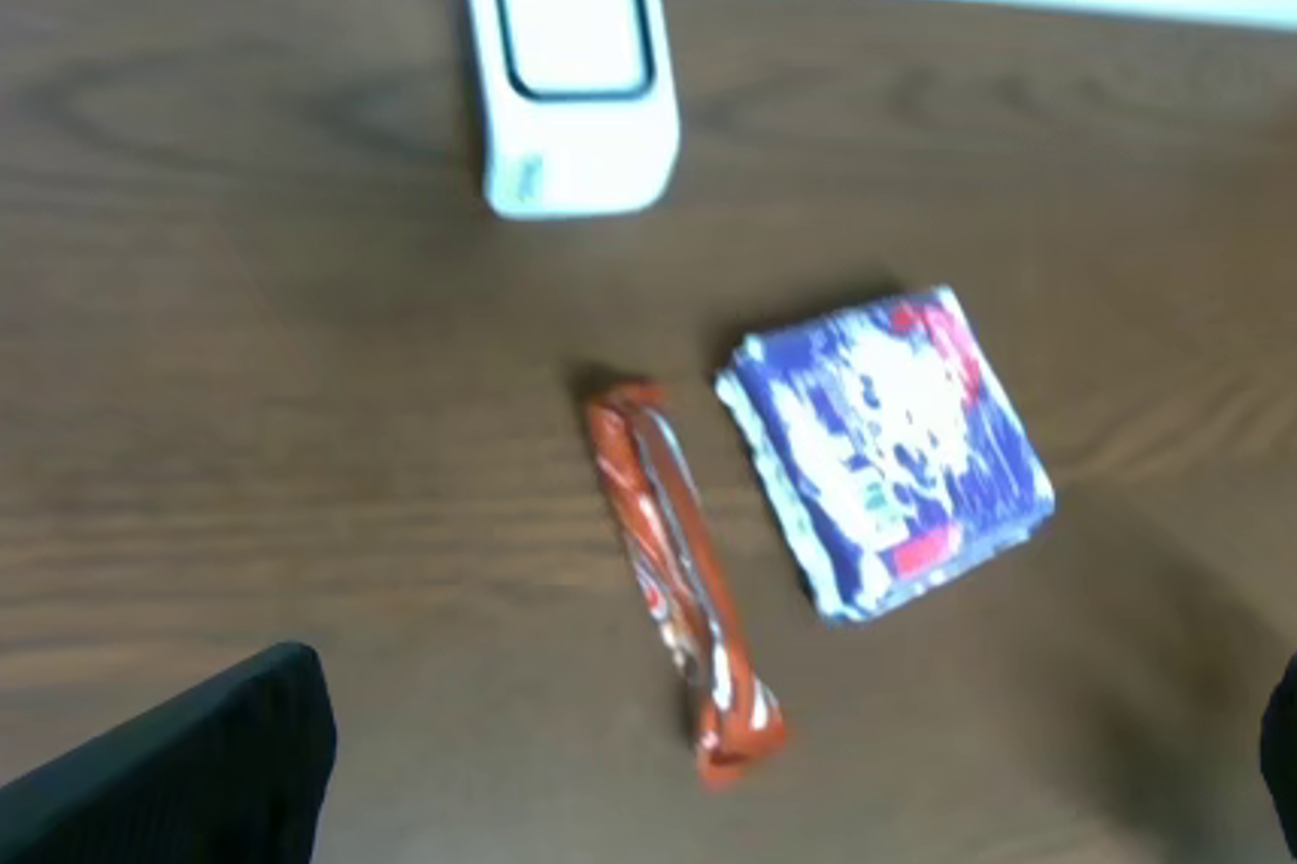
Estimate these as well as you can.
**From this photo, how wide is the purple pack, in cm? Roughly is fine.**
12 centimetres

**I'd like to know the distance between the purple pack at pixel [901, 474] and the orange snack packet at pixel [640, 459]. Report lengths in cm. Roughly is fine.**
12 centimetres

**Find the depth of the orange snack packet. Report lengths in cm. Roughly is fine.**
42 centimetres

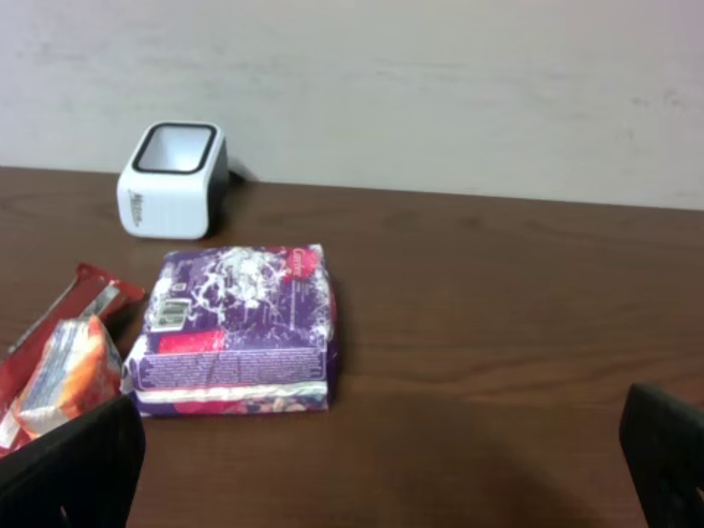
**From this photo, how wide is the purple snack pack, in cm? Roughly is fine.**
11 centimetres

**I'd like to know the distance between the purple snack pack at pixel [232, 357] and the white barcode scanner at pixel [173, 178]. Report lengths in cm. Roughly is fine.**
25 centimetres

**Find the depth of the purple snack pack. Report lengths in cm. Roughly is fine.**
27 centimetres

